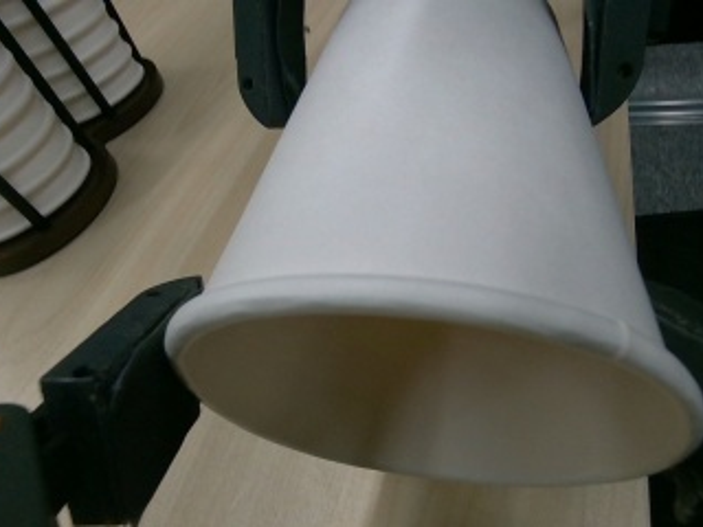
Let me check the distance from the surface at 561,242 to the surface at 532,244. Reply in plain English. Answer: Straight line: 0.2 in.
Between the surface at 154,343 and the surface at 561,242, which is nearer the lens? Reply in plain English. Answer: That would be the surface at 561,242.
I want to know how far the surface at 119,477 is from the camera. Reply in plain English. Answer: Close to 2.6 in.
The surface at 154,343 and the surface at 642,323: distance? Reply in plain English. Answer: Close to 2.6 in.
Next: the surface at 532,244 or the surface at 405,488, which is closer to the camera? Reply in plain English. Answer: The surface at 532,244 is in front.
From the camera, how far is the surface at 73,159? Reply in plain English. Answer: The camera is 10.4 in from the surface at 73,159.
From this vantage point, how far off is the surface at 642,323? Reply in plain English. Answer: About 2.1 in.
